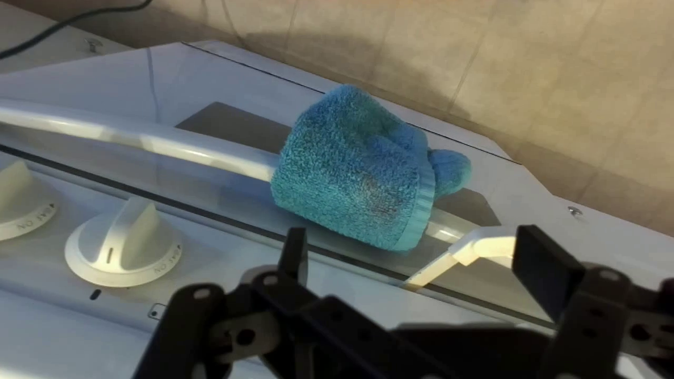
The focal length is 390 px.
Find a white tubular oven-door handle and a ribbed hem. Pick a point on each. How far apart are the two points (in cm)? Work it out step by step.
White tubular oven-door handle: at (210, 152), depth ≈ 28.4 cm
Ribbed hem: at (424, 205), depth ≈ 27.3 cm
Difference across the image ≈ 15.9 cm
Depth difference = 28.4 − 27.3 = 1.1 cm
Distance = √(difference across the image² + depth difference²) = √(15.9² + 1.1²) = 15.9 cm
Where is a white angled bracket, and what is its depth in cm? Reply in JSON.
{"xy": [482, 243], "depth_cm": 24.6}
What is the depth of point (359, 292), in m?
0.260
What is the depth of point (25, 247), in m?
0.208
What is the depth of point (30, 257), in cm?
20.5
